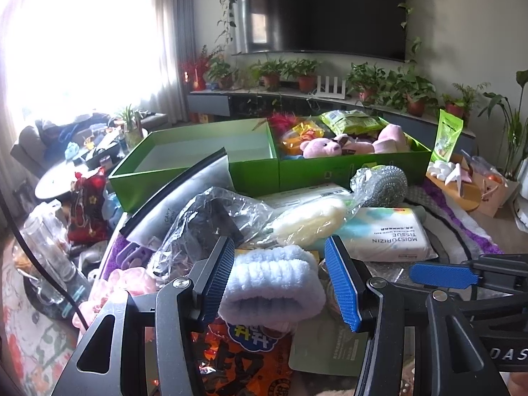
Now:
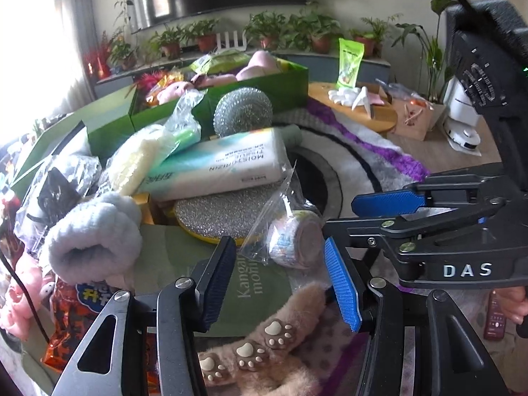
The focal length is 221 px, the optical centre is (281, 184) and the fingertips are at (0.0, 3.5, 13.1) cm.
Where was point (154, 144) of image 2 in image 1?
[340, 212]
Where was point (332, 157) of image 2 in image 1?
[445, 241]
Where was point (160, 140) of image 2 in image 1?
[343, 208]
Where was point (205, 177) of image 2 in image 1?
[370, 247]
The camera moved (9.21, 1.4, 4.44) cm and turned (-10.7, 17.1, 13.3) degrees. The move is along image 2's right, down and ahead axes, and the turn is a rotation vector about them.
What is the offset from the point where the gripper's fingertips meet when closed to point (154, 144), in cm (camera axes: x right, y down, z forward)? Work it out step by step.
In image 1: (340, 212)
Lens distortion: too large to triangulate
Depth ≈ 14.2 cm
Right of the camera ≈ -9.3 cm
Down from the camera ≈ -2.9 cm
Offset = (right, down, depth) - fingertips = (-9.3, -2.9, 14.2) - (0.0, 3.5, 13.1) = (-9.3, -6.4, 1.1) cm
Between the fingers? no
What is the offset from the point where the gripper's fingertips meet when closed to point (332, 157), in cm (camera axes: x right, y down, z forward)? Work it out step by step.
In image 1: (445, 241)
Lens distortion: too large to triangulate
Depth ≈ 25.3 cm
Right of the camera ≈ 6.0 cm
Down from the camera ≈ -3.1 cm
Offset = (right, down, depth) - fingertips = (6.0, -3.1, 25.3) - (0.0, 3.5, 13.1) = (6.0, -6.6, 12.2) cm
Between the fingers? no
